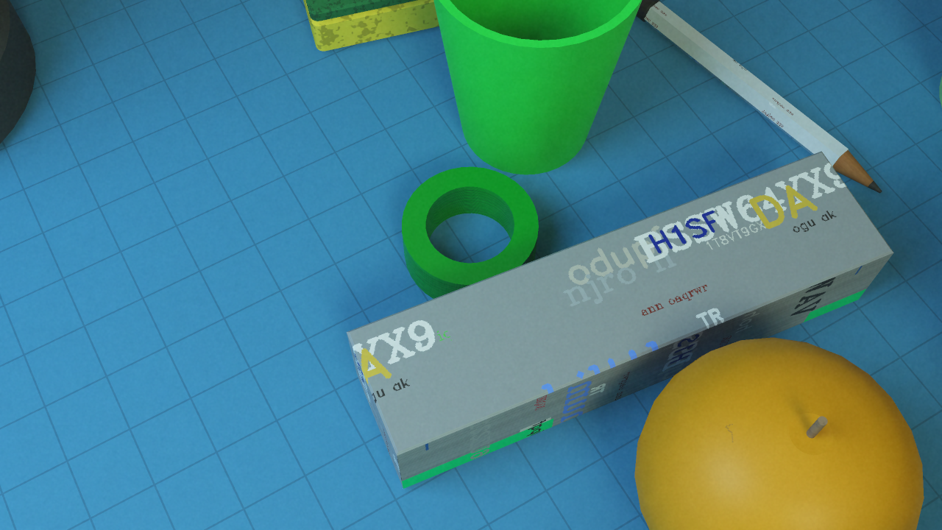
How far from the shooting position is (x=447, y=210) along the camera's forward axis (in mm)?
387

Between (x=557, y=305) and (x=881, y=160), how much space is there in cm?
16.2

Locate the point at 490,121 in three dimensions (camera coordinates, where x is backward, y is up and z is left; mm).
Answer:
(-370, 52, -7)

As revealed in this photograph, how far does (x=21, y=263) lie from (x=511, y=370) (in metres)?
0.19

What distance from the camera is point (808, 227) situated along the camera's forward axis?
348mm

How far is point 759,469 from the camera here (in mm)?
272

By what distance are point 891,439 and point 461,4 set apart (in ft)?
0.68

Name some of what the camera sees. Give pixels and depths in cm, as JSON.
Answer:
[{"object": "pencil", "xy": [753, 90], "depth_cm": 41.0}, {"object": "box", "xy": [612, 315], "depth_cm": 33.3}]

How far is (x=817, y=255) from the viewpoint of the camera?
1.126ft

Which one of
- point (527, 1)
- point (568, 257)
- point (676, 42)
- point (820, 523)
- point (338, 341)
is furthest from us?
point (676, 42)

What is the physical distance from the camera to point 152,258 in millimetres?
384

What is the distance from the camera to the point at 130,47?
432 millimetres

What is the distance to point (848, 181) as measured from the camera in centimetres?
40.1

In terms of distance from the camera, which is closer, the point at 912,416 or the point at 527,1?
the point at 912,416

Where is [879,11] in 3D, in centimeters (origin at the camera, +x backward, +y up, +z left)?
(-44.3, 10.9, -17.6)

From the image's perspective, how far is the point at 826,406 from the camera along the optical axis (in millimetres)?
278

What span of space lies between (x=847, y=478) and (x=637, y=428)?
9.3 centimetres

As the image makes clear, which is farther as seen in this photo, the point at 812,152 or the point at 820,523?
the point at 812,152
